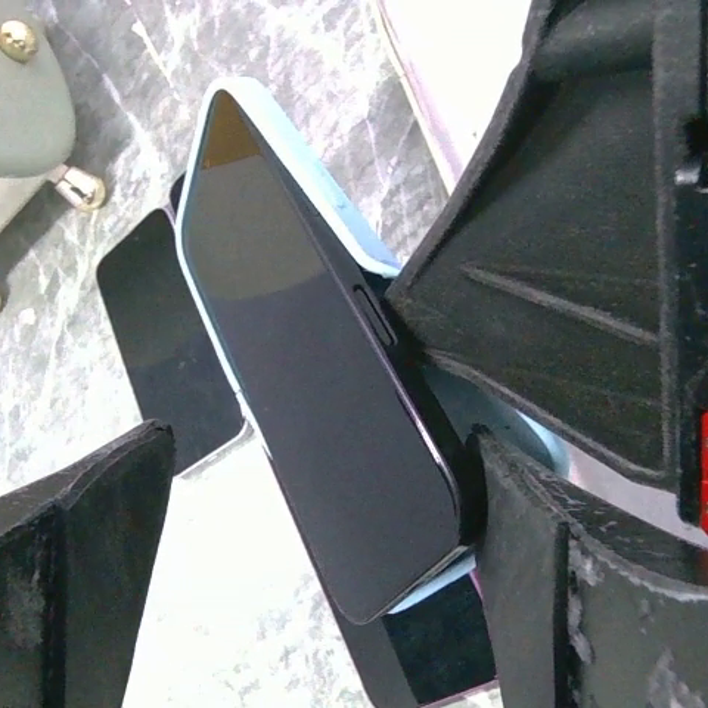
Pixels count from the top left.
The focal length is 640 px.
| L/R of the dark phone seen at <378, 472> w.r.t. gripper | right |
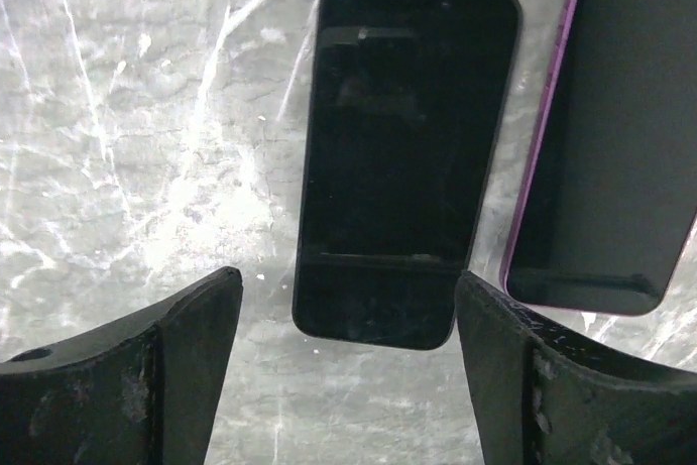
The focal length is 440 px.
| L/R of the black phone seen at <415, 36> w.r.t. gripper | right |
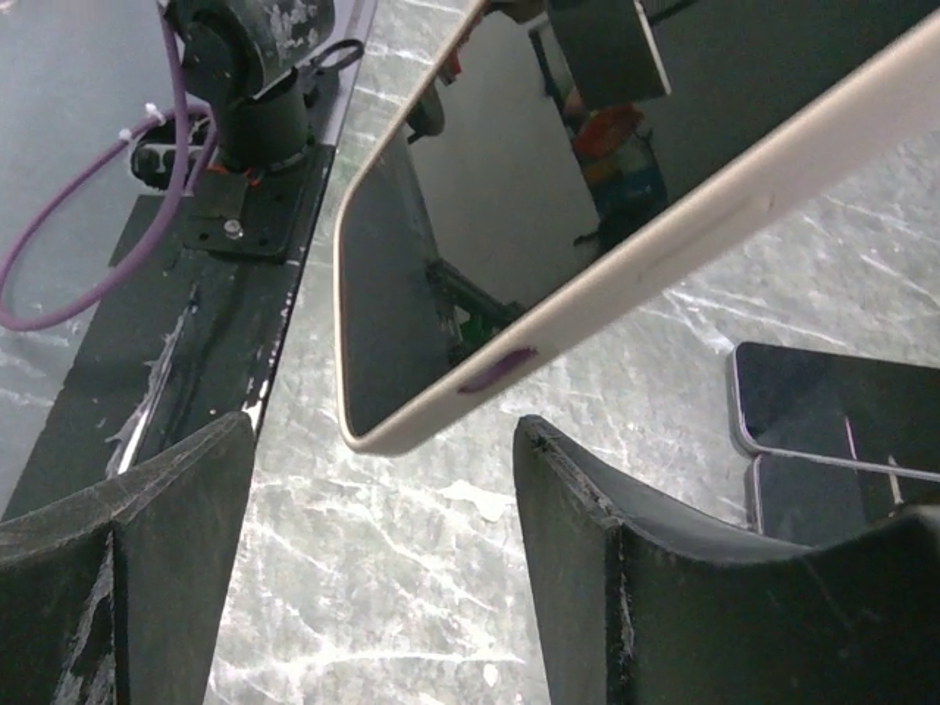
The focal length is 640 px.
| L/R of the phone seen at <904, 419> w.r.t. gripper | right |
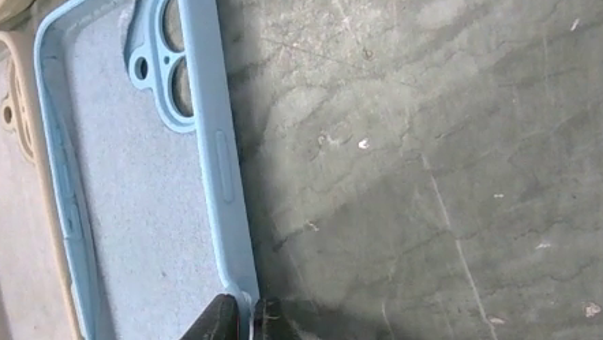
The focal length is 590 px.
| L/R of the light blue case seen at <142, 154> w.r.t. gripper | left |
